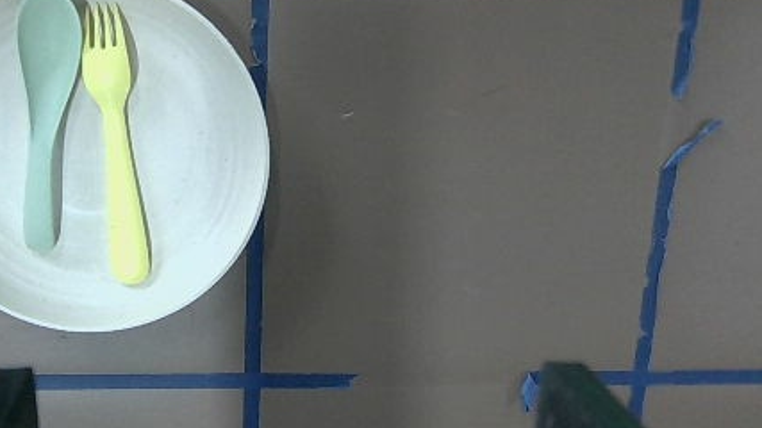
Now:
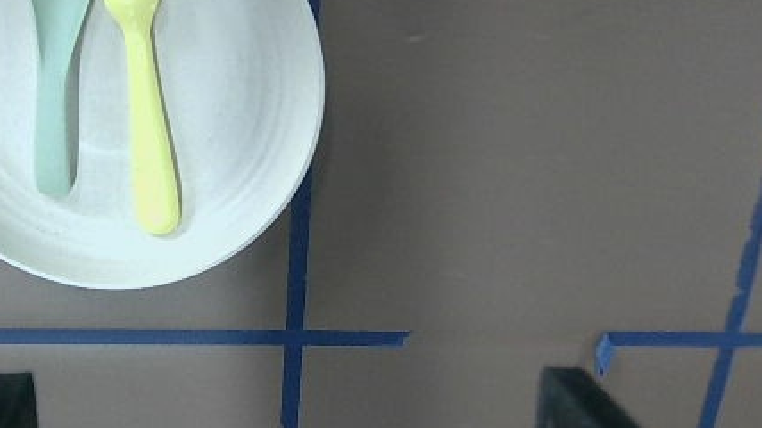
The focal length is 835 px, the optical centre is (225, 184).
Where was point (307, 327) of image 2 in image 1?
[264, 370]
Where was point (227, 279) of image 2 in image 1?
[191, 325]
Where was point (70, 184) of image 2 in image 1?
[54, 241]
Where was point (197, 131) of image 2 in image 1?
[164, 195]
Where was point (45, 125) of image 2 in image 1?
[34, 190]
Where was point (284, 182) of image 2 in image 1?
[238, 237]
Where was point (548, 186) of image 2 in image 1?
[468, 241]
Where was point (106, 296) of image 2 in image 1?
[85, 345]
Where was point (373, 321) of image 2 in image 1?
[323, 365]
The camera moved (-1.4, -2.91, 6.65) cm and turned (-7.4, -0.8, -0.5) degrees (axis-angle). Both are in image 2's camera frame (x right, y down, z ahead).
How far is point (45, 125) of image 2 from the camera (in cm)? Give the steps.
Same point in image 1: (34, 190)
Lens distortion: small
Without the rotation = (34, 190) rotated by (7.4, 0.8, 0.5) degrees = (45, 80)
Parallax in y = 80 - 125 = -45 px
Pixels from centre = 80 - 184 = -104 px
Depth = (focal length × move down - pixels from centre × move ahead) / parallax = (835 × (-2.91) - (-104) × 6.65) / (-45) = (-2429.85 - (-691.6)) / (-45) = -1738.25 / (-45) = 38.6 cm
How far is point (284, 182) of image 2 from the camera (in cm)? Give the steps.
Same point in image 1: (238, 237)
Lens distortion: small
Without the rotation = (238, 237) rotated by (7.4, 0.8, 0.5) degrees = (250, 129)
Parallax in y = 129 - 182 = -53 px
Pixels from centre = 129 - 184 = -55 px
Depth = (focal length × move down - pixels from centre × move ahead) / parallax = (835 × (-2.91) - (-55) × 6.65) / (-53) = (-2429.85 - (-365.75)) / (-53) = -2064.1 / (-53) = 38.9 cm
